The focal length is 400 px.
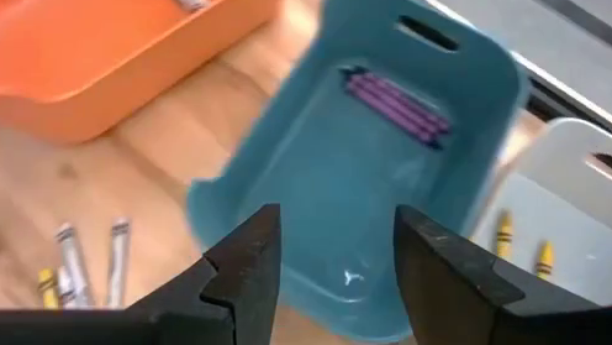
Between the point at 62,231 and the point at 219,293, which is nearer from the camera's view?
the point at 219,293

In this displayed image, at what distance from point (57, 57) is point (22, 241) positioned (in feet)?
0.490

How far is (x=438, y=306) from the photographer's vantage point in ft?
0.261

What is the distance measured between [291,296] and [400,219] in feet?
0.459

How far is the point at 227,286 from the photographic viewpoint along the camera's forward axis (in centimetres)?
6.4

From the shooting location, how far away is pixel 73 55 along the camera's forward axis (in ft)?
1.075

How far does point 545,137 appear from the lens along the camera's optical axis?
9.69 inches

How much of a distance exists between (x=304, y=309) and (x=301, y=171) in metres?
0.120

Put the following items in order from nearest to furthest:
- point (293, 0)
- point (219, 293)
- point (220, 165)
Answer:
1. point (219, 293)
2. point (220, 165)
3. point (293, 0)

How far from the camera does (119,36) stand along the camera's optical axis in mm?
334

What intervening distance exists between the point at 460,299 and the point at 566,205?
283 mm

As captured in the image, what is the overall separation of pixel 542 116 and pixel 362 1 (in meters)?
0.175

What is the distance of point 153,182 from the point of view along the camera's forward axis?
0.302 meters

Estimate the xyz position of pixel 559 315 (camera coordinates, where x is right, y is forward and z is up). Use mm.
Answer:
(31, 49, -18)

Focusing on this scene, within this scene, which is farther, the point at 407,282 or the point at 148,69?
the point at 148,69

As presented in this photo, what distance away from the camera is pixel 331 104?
32.0 centimetres

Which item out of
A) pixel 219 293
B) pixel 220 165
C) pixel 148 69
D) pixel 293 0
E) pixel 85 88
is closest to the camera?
pixel 219 293

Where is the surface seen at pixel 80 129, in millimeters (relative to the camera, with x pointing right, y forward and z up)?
(-158, 279, 30)

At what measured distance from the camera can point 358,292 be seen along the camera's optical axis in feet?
0.908

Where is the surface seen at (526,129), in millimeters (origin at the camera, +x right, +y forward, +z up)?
(177, 318, 35)

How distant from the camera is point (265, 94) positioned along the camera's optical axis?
326mm

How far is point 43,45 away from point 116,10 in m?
0.066

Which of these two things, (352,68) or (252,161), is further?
(352,68)
